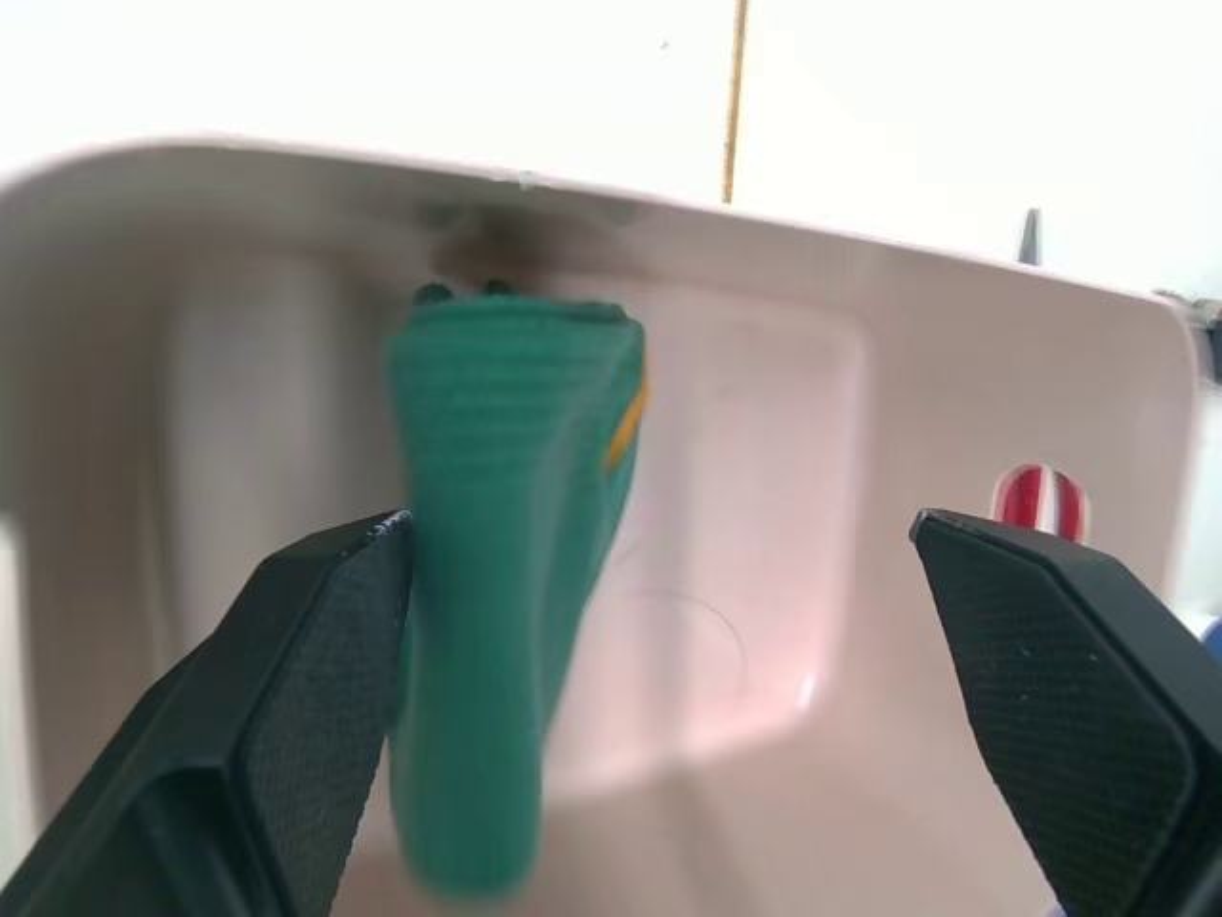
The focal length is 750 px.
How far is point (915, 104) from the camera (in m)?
0.251
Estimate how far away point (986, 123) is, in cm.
27.1
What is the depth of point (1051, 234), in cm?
30.4
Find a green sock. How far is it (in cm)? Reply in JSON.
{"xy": [505, 574], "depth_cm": 10.4}
